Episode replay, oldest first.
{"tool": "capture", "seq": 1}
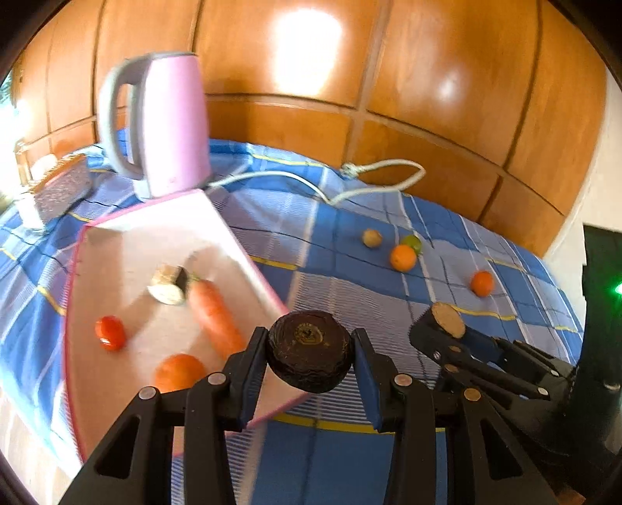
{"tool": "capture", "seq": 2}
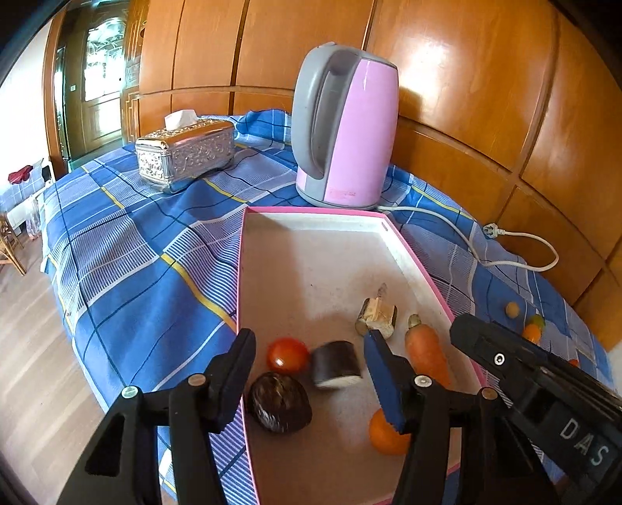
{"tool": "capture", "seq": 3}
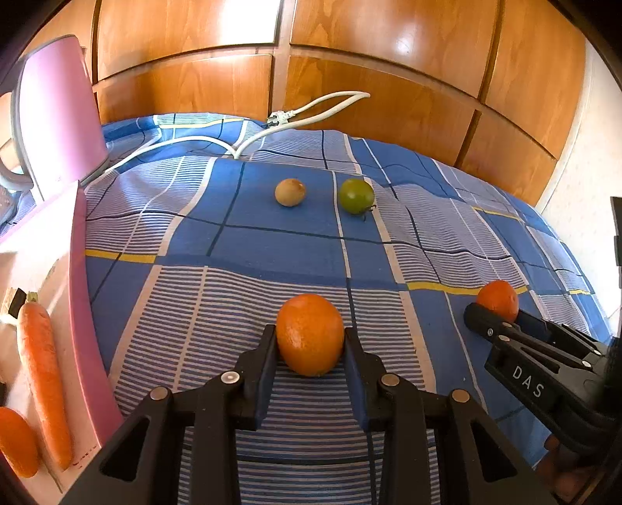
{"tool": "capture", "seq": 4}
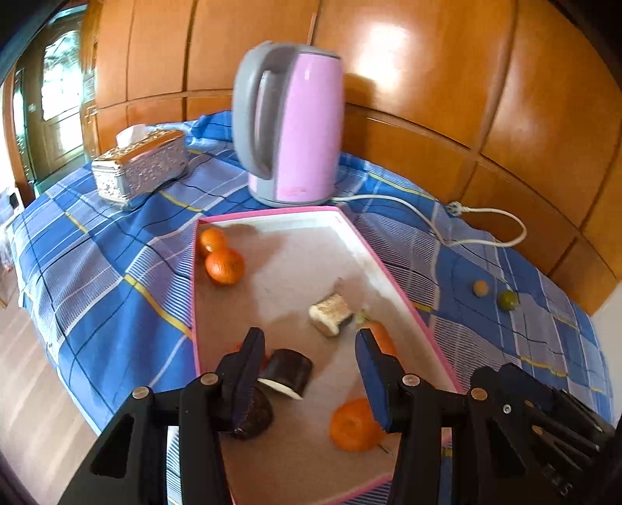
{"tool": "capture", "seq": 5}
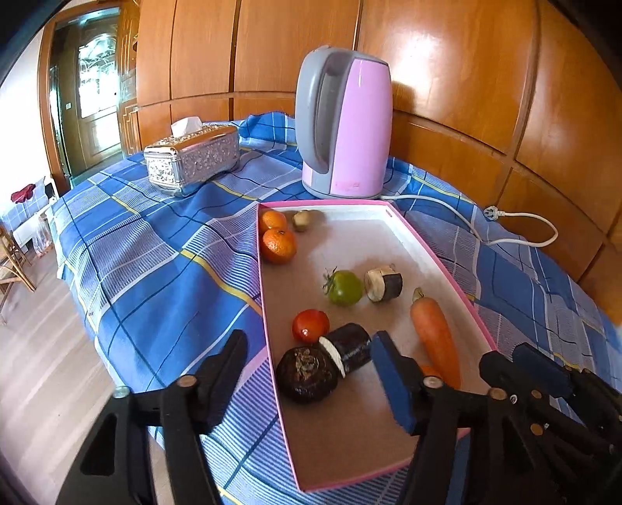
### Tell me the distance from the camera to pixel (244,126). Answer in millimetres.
587

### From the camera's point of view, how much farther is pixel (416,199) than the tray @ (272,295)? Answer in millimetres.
191

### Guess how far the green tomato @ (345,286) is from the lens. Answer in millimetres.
204

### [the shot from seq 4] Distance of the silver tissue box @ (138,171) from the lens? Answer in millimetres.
292

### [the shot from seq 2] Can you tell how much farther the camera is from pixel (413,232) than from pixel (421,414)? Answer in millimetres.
284

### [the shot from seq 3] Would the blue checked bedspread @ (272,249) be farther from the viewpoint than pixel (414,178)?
Nope

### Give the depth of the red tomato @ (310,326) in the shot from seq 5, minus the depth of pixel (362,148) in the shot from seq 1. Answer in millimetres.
-274

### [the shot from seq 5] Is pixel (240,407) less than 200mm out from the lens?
Yep

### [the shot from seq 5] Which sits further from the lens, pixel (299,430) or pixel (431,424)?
pixel (299,430)

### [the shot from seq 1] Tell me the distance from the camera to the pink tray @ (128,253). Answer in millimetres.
227

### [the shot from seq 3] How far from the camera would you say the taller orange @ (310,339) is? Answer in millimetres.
98

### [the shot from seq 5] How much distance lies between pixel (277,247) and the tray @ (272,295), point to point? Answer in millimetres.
48

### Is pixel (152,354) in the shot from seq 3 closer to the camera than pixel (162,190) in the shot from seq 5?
Yep

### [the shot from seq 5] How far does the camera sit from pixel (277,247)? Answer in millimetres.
233

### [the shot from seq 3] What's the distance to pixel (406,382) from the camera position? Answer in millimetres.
73

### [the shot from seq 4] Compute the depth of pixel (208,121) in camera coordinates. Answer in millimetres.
515

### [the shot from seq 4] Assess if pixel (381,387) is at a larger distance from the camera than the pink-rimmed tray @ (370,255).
Nope

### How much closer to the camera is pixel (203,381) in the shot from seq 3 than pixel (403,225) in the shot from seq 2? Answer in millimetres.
256

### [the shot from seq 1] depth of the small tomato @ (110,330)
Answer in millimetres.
138

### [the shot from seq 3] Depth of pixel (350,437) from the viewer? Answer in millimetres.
89

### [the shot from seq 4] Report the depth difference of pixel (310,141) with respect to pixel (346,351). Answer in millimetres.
81

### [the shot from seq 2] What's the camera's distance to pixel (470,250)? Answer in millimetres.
362

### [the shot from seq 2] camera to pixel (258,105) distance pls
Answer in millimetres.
542

